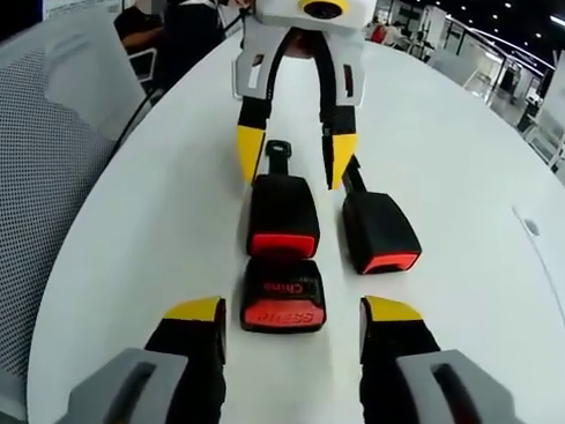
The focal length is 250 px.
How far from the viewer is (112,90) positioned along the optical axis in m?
0.257

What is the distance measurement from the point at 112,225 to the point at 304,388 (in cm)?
19.6

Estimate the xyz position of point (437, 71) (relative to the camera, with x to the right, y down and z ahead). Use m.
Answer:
(0.942, -0.835, 1.077)

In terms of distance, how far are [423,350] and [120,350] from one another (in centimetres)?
16.7

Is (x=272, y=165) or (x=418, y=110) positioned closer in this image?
(x=272, y=165)

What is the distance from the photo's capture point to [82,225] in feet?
0.557

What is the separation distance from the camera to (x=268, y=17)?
0.429ft

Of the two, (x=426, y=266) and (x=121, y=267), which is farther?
(x=426, y=266)

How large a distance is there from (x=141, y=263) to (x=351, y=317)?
0.159 meters

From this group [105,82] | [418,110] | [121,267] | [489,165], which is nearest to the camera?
[121,267]

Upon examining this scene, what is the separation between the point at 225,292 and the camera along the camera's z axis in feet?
0.523

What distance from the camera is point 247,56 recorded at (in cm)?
15.5

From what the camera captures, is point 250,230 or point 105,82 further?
point 105,82

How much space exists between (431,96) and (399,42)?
467.9cm

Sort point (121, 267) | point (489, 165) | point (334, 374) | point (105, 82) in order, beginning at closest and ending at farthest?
point (334, 374)
point (121, 267)
point (105, 82)
point (489, 165)

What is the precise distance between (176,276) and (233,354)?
68 millimetres

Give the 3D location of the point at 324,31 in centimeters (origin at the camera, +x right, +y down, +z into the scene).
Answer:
(3.3, -14.0, 15.1)

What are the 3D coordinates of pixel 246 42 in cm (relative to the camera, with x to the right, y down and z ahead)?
(-2.7, -12.7, 15.0)

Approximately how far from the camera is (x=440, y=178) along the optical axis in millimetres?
292

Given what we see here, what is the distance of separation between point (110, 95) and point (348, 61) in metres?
0.317

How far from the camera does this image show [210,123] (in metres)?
0.305

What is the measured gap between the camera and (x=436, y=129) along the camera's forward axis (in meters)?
0.402

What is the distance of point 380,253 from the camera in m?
0.162
